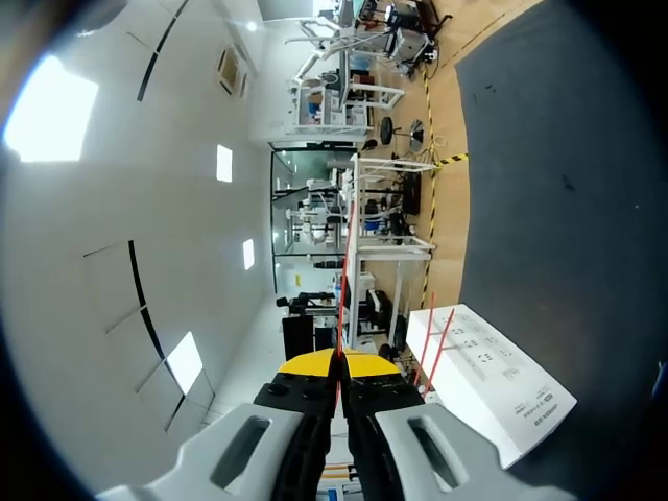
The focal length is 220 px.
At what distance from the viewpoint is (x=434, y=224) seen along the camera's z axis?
1831mm

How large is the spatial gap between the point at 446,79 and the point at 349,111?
8.849 ft

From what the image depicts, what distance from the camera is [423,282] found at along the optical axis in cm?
207.9

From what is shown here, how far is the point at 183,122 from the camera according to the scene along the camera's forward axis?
5.571 ft

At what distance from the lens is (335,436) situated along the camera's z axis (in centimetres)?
191.3

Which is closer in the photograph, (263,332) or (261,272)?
(263,332)

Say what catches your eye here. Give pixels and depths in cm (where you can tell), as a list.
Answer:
- red tape strand (344, 264)
- white block (491, 397): 14.1 cm

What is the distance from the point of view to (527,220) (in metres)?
0.20

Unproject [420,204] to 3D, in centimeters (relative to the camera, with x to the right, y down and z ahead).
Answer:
(82.2, -52.5, 210.4)

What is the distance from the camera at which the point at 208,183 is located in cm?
260.6

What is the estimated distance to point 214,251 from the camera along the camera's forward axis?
2.96m

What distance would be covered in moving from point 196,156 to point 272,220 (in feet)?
11.44

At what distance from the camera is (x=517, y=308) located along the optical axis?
215 millimetres

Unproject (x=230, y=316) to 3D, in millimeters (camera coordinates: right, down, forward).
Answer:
(-1919, 1075, 3418)

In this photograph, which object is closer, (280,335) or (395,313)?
(395,313)

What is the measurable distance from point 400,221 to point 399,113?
4.749 feet

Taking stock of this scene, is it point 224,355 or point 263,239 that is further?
point 263,239

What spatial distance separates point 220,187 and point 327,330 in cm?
267.5
